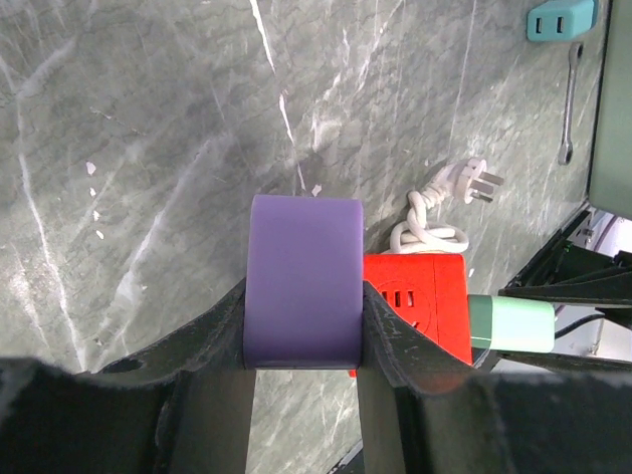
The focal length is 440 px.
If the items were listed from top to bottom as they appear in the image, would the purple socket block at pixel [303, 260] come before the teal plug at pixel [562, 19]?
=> no
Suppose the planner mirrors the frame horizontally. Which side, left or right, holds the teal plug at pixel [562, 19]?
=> left
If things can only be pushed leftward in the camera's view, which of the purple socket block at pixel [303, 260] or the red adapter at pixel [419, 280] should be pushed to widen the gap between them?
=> the purple socket block
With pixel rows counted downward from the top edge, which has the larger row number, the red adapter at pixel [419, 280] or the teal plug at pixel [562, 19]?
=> the red adapter
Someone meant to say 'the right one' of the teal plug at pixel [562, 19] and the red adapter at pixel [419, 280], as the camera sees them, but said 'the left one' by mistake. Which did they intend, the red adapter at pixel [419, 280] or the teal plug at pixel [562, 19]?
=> the teal plug
